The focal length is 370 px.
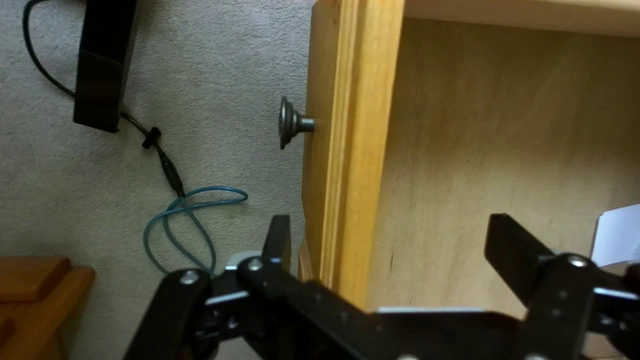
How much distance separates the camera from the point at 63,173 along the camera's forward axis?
31.67 inches

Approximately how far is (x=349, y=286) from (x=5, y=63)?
876 mm

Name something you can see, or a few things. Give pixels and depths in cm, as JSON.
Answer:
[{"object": "black box", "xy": [102, 60], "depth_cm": 62.8}, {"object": "white card", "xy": [618, 234], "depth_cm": 34.3}, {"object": "dark round knob", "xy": [295, 122], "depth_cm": 21.8}]

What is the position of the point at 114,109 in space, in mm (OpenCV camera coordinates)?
(-381, -133, 671)

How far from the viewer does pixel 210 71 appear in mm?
765

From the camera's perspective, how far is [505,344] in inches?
3.31

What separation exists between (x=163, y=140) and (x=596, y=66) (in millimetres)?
765

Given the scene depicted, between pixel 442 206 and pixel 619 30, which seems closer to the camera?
pixel 619 30

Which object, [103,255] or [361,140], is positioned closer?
[361,140]

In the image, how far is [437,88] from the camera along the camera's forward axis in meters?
0.267

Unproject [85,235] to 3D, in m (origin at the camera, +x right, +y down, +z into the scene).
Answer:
(-0.557, 0.124, 0.864)

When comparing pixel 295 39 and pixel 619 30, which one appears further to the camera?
pixel 295 39

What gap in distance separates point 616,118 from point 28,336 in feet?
3.191

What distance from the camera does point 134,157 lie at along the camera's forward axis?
0.813 metres

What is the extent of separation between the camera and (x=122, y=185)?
83.3 centimetres

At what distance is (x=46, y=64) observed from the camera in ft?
2.370

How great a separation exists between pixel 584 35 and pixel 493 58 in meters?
0.073

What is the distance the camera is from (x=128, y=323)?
0.972m
